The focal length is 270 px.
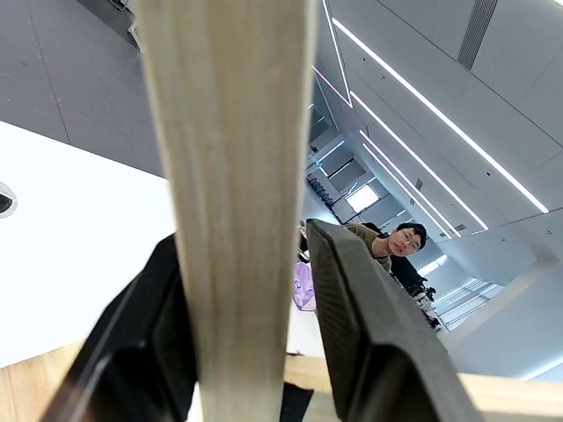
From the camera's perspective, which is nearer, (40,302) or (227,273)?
(227,273)

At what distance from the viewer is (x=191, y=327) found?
0.065 metres

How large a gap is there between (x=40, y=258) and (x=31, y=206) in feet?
0.232

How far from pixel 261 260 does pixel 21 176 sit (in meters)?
0.395

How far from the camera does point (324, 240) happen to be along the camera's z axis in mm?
73

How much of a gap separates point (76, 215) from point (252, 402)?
36.8 centimetres

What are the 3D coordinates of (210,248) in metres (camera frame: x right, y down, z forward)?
(-0.014, 0.006, 0.056)

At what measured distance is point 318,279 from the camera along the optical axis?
0.081m

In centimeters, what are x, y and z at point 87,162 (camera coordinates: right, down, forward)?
(-29.5, -9.1, 41.2)

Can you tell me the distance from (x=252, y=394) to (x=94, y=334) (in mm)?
43

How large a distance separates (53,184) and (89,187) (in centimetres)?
4.8

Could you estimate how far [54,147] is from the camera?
0.378m

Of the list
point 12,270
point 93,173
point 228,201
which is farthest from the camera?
point 93,173

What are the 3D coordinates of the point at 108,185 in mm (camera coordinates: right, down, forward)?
(-267, -57, 420)

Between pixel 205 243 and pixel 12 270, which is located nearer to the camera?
pixel 205 243

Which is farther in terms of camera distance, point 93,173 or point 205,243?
point 93,173

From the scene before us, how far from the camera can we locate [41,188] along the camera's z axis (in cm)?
32.3

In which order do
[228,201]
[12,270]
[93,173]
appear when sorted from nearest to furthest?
[228,201] < [12,270] < [93,173]

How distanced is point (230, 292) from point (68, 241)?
1.122 ft

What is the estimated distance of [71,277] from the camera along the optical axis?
0.287 metres

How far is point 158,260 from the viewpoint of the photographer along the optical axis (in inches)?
2.60

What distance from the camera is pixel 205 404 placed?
7.5 cm

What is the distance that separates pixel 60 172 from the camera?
35.9cm
